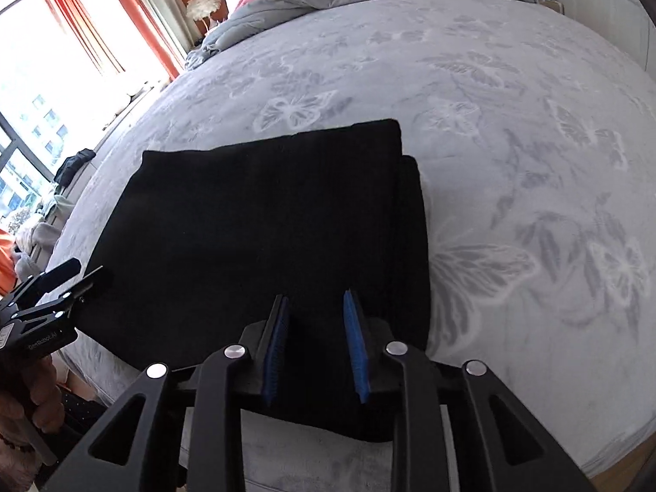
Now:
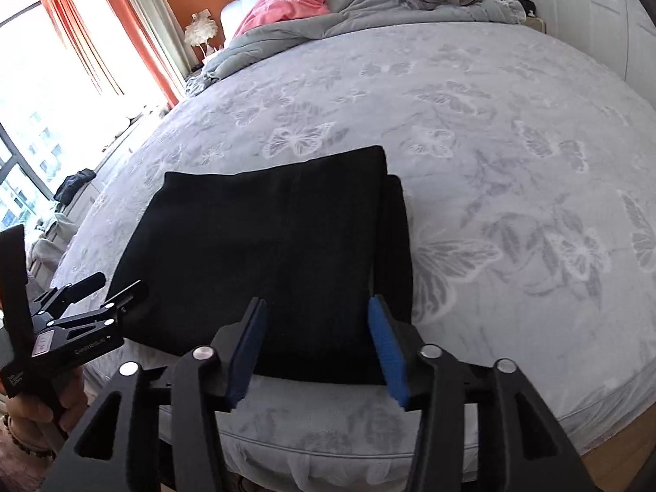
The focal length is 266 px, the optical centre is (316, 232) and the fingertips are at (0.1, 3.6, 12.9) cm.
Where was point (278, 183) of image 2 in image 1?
[266, 160]
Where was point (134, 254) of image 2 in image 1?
[108, 243]
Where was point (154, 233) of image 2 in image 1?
[128, 220]
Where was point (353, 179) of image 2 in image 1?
[359, 156]
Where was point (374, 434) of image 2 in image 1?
[362, 484]
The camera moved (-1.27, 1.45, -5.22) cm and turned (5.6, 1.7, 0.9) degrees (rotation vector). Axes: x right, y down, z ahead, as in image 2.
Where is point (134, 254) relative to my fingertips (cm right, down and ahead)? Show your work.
Same point in image 1: (108, 243)
Lens distortion: too large to triangulate
Estimated depth: about 24.6 cm
Right of the camera: about -20.4 cm
Down from the camera: about 2.5 cm
From the fingertips = (right, down, depth) - fingertips = (-20.4, 2.5, 24.6) - (0.1, 3.6, 12.9) = (-20.5, -1.1, 11.7) cm
Between the fingers? no
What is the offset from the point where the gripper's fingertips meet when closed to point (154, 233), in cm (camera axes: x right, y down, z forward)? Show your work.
Same point in image 1: (128, 220)
Lens distortion: too large to triangulate
Estimated depth: about 25.7 cm
Right of the camera: about -18.2 cm
Down from the camera: about 0.2 cm
From the fingertips = (right, down, depth) - fingertips = (-18.2, 0.2, 25.7) - (0.1, 3.6, 12.9) = (-18.3, -3.4, 12.8) cm
Between the fingers? no
